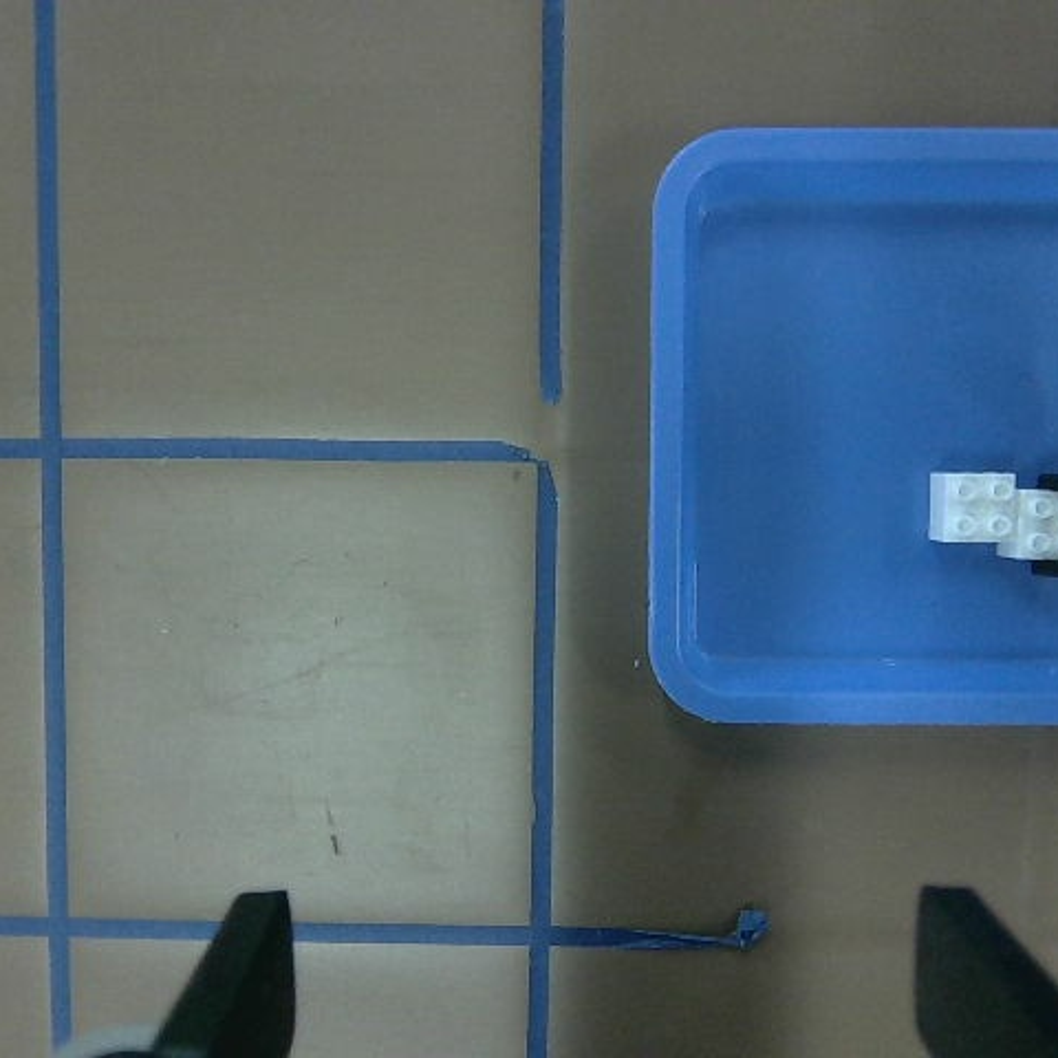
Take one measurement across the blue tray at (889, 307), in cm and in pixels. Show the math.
Actual size ≈ 26.5 cm
Edge pixels: (940, 131), (940, 721)
Apparent size = 721 − 131 = 590 px
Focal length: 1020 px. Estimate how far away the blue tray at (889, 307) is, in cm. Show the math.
Depth = focal length × actual size / apparent size = 1020 × 26.5 / 590 = 45.8 cm
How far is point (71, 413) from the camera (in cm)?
50.1
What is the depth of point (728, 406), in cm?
49.1
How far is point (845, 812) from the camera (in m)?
0.506
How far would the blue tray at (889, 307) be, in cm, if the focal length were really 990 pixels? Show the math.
Depth = focal length × actual size / apparent size = 990 × 26.5 / 590 = 44.5 cm
